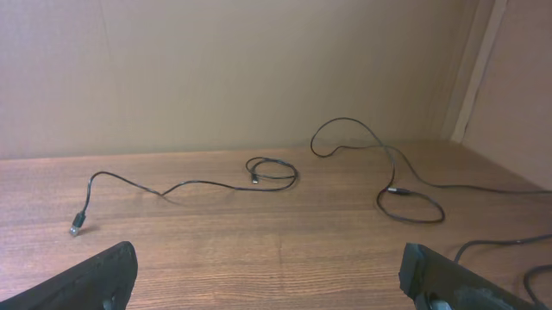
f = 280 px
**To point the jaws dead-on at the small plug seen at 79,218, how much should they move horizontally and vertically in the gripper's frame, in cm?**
left by 27 centimeters, down by 17 centimeters

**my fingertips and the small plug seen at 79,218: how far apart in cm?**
39 centimeters

